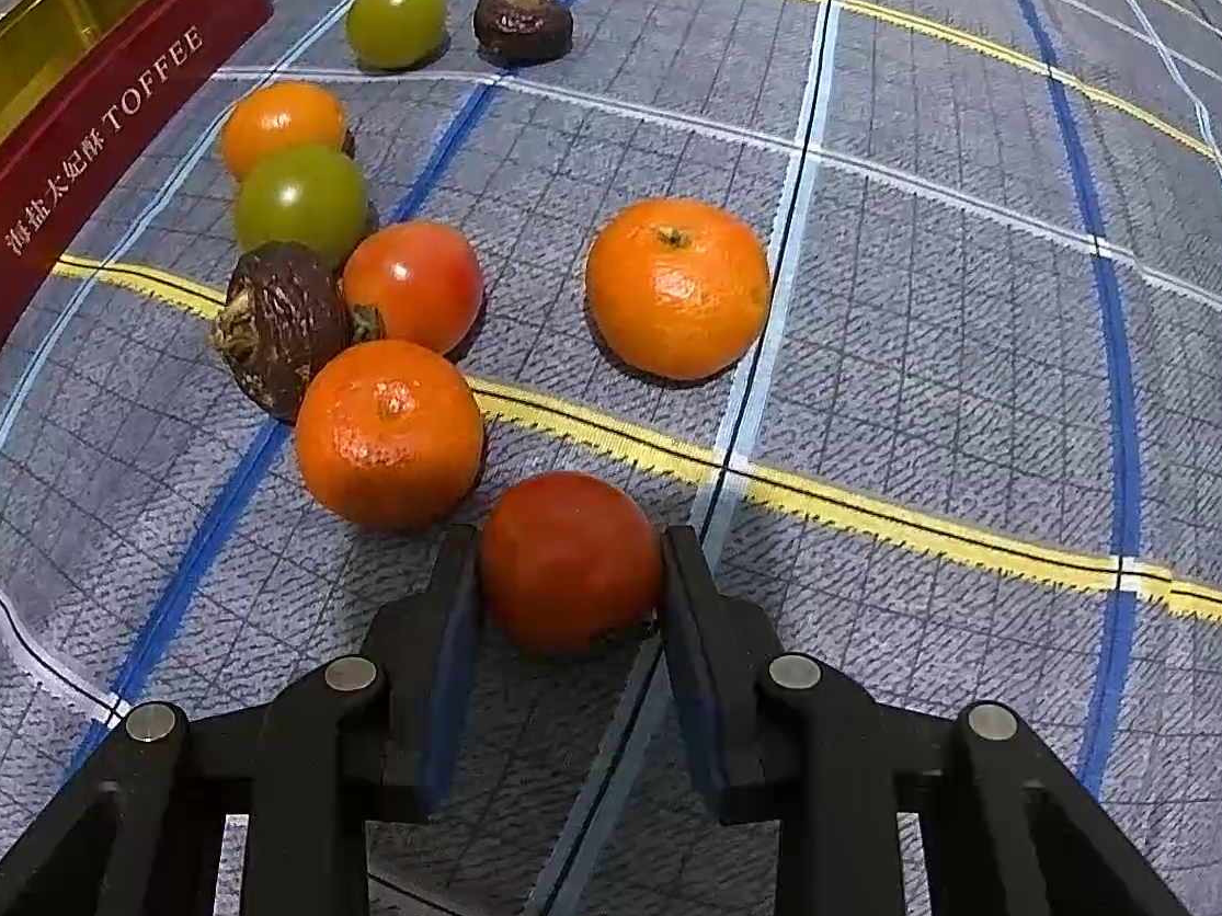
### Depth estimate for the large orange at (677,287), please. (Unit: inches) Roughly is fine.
about 5 inches

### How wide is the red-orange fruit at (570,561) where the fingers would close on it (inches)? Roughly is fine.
about 1 inch

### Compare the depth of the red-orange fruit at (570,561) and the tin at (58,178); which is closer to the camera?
the red-orange fruit

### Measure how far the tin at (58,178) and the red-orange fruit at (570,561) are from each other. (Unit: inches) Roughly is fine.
about 9 inches

